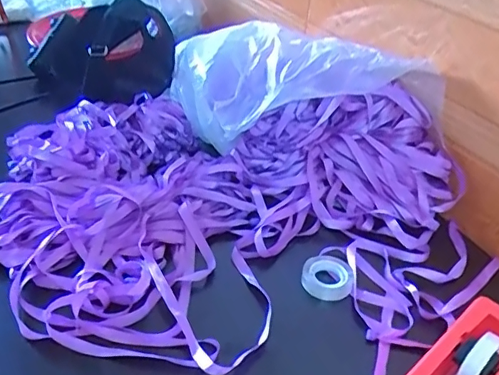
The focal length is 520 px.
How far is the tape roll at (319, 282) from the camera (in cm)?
49.6
